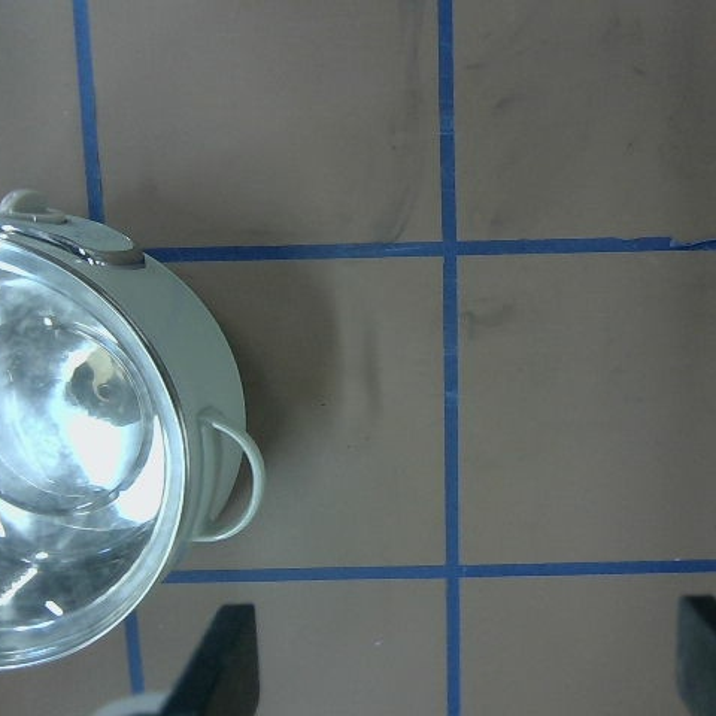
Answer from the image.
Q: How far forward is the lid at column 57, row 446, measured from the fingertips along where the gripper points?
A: Approx. 289 mm.
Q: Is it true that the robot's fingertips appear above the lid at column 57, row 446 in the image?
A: No.
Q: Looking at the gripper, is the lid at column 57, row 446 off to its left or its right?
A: Left.
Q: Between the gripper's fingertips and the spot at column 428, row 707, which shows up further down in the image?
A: The spot at column 428, row 707.
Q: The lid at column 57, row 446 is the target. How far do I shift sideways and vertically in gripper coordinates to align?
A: Left: 244 mm, then down: 26 mm.
